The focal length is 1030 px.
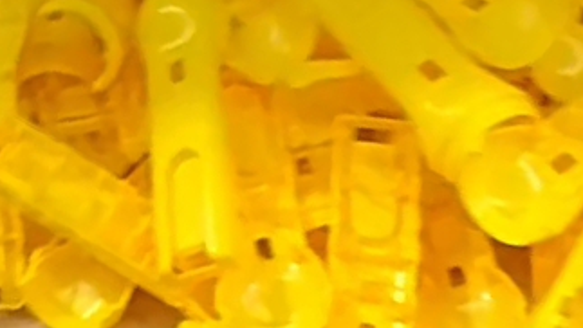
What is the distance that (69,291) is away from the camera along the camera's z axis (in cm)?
49.7

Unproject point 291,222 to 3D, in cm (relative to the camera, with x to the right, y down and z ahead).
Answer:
(0.0, 2.9, 50.5)

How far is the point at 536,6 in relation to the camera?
504 mm

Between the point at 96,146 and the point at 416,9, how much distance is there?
0.628ft

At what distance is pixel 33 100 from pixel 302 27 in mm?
153

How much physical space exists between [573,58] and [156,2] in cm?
21.7

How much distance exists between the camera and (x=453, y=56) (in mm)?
488

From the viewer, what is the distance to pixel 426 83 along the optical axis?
0.48 meters

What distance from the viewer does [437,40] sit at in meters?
0.50

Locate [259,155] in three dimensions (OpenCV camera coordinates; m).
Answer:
(-0.017, -0.004, 0.531)

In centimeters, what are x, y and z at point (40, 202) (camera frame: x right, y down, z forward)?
(-12.1, 1.8, 48.6)

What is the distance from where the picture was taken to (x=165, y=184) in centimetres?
48.9

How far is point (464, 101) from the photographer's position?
466 mm

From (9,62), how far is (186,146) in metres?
0.11

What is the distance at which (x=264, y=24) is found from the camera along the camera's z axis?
56.1cm

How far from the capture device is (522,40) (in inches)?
19.47
